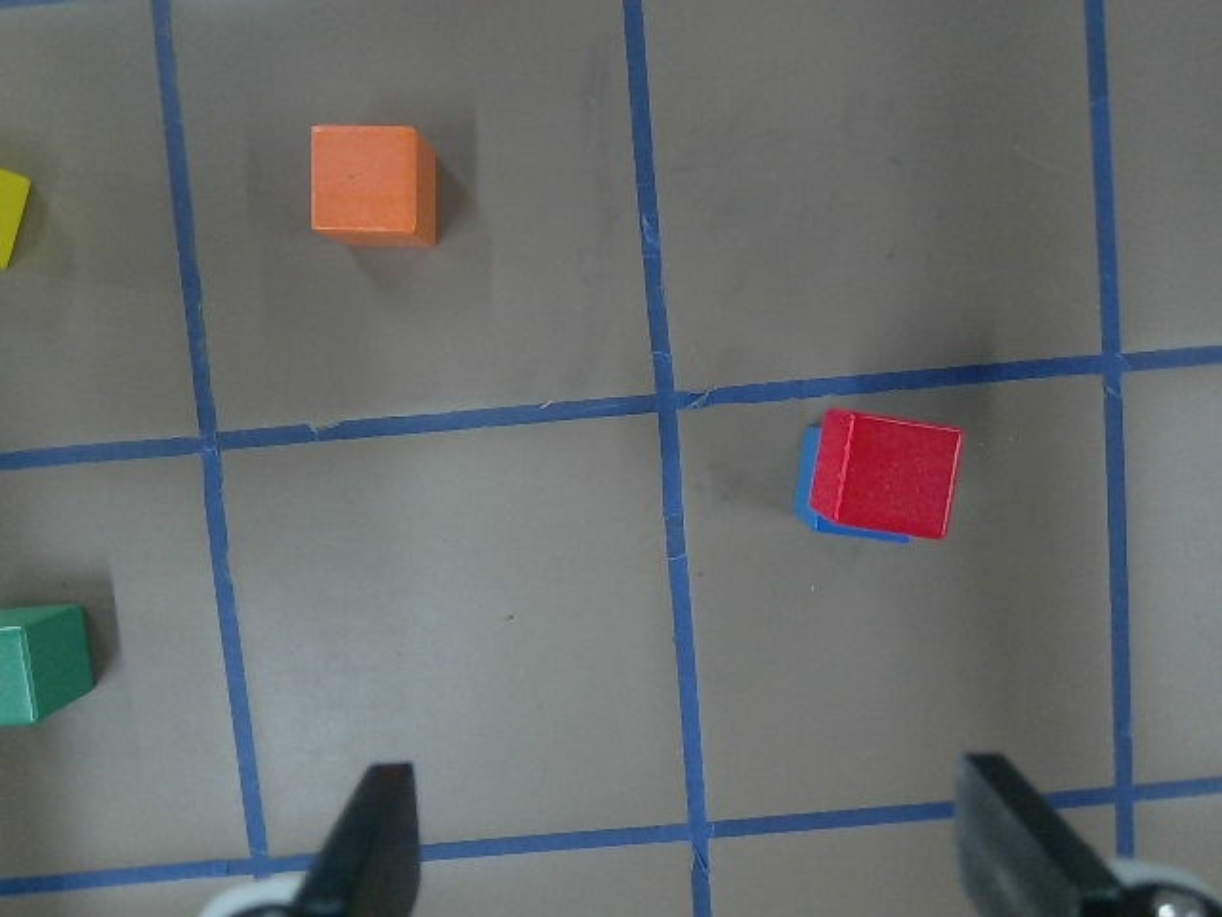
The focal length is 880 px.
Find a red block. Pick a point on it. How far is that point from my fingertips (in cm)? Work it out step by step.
Where the fingertips would meet: at (682, 784), depth ≈ 16.0 cm
Red block: at (888, 476), depth ≈ 38.1 cm
Ahead = object depth − fingertip depth = 38.1 − 16.0 = 22.1 cm
Right of the fingertips ≈ 10.4 cm
Down from the fingertips ≈ -5.0 cm
Straight-line distance = √(ahead² + right² + down²) = √(22.1² + 10.4² + (-5.0)²) = 24.9 cm
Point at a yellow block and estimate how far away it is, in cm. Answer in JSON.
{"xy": [12, 214], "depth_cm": 44.7}
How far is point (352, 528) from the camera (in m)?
0.48
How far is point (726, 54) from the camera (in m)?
0.46
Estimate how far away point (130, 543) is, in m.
0.48
